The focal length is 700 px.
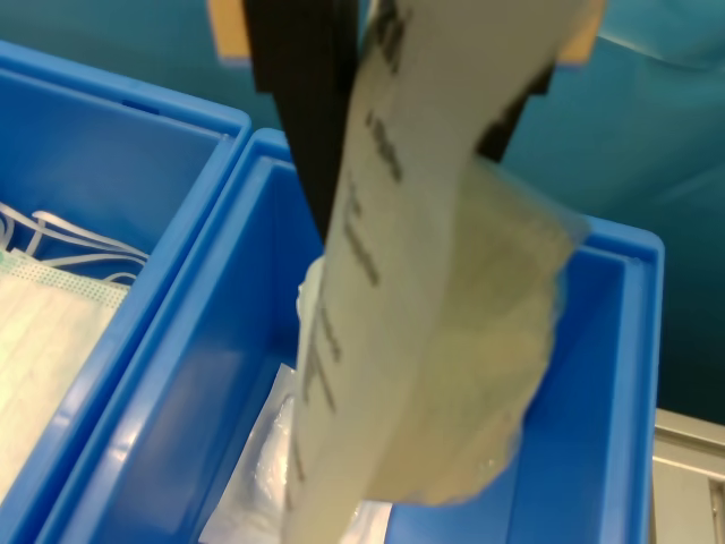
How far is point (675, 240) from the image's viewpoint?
44.5 cm

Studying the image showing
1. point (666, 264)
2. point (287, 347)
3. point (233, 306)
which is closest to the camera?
point (233, 306)

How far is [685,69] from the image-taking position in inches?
14.09

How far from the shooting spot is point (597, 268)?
9.82 inches

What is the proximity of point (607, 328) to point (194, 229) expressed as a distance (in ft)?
0.47

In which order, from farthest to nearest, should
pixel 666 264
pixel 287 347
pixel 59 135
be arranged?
pixel 666 264 → pixel 287 347 → pixel 59 135

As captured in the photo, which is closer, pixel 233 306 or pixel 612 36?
pixel 233 306

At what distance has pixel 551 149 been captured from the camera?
16.31 inches

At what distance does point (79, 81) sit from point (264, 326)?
0.12 m

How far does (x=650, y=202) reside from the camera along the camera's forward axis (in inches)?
16.78

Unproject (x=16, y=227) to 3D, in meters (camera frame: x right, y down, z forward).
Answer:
(-0.175, -0.022, 0.354)

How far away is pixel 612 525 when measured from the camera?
0.20 metres

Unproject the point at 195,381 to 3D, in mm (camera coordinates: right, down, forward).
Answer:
(-56, 36, 230)

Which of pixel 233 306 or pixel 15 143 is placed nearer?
pixel 233 306

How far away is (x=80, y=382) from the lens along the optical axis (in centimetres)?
19.9

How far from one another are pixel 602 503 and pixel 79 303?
24.6 cm

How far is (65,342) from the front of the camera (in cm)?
32.0

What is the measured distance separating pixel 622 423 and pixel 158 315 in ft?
0.47

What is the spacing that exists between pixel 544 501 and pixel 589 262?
0.09 m

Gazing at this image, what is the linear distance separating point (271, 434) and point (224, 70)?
0.801ft

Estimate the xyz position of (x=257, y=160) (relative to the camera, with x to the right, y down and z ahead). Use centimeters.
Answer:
(-3.9, -4.0, 25.3)

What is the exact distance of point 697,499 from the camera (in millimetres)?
366
